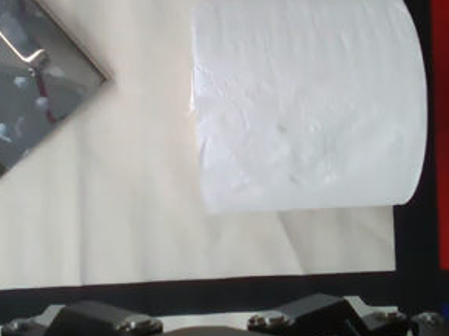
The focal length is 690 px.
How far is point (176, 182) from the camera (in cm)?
42.8
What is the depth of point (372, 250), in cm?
42.9
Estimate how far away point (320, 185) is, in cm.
33.6
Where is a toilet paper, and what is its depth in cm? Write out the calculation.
Position in the image: (307, 70)
Endpoints: (193, 105), (424, 94)
Size in the image = √((424 - 193)² + (105 - 94)²) = 231 px
Real size ≈ 10.6 cm
Distance from the camera = focal length · real size / size in the image = 690 · 10.6 / 231 = 31.7 cm
